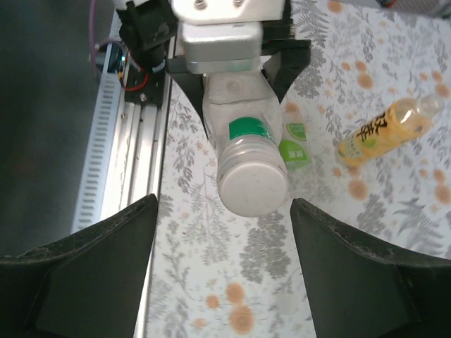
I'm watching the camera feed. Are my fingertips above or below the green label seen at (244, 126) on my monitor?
Below.
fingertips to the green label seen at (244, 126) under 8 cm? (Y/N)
Y.
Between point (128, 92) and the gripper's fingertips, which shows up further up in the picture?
Point (128, 92).
